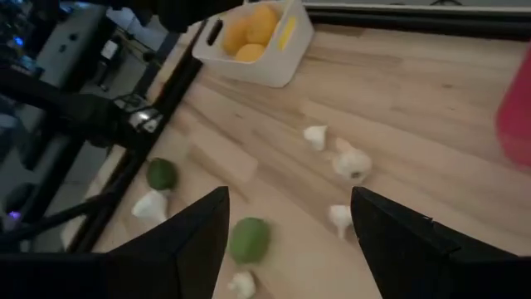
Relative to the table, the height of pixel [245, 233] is 4cm.
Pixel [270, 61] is 6cm above the table.
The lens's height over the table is 32cm.
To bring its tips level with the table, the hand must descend 22cm.
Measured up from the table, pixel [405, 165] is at 0cm.
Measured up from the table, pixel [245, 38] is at 5cm.
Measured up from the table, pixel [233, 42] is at 5cm.
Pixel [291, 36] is 5cm above the table.
